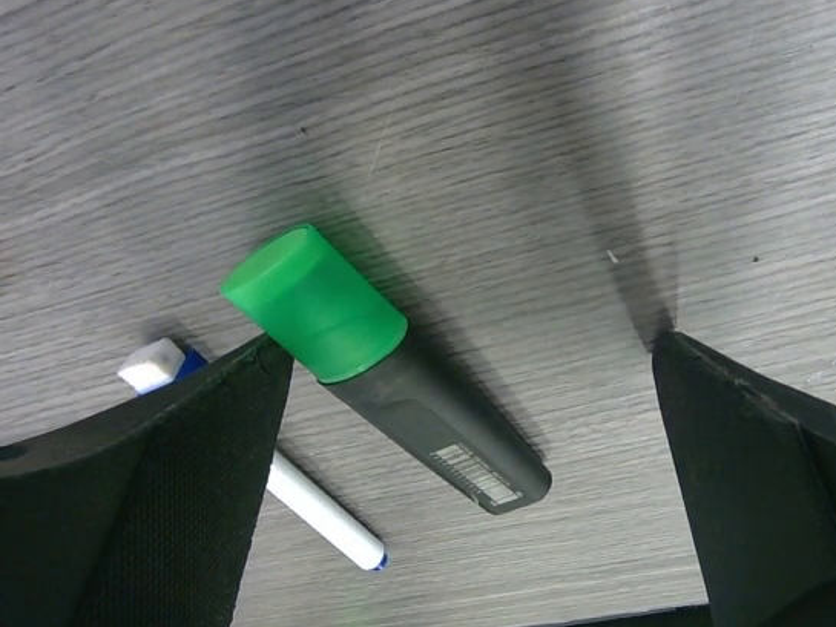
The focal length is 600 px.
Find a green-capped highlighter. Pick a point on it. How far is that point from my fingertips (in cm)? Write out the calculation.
Where the fingertips would meet: at (478, 339), depth ≈ 14.9 cm
Green-capped highlighter: at (298, 288), depth ≈ 12.3 cm
Forward = object depth - fingertip depth = 12.3 - 14.9 = -2.6 cm
Right of the fingertips ≈ -3.6 cm
Down from the fingertips ≈ -1.3 cm
Straight-line distance = √(forward² + right² + down²) = √((-2.6)² + (-3.6)² + (-1.3)²) = 4.6 cm
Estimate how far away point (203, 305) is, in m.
0.14
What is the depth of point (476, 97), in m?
0.11
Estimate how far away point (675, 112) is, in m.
0.12
